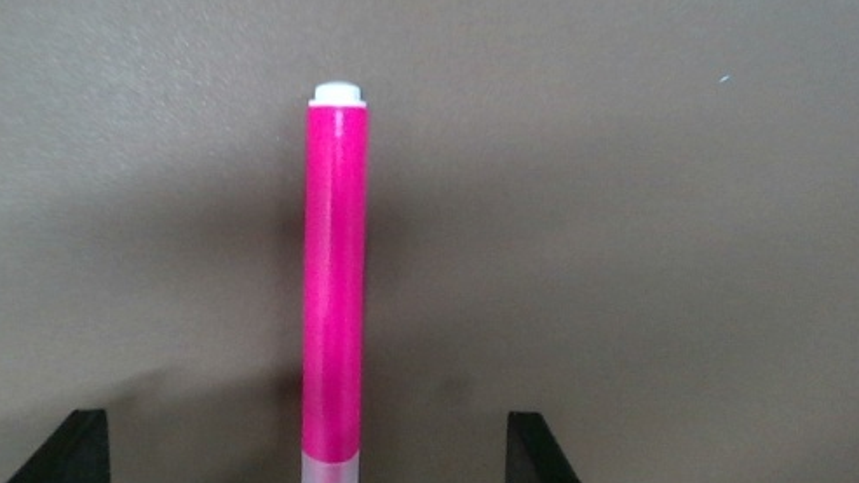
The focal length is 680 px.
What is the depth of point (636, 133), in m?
0.190
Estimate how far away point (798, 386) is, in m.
0.204
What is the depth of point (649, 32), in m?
0.189
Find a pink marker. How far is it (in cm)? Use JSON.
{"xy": [337, 110], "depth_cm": 15.8}
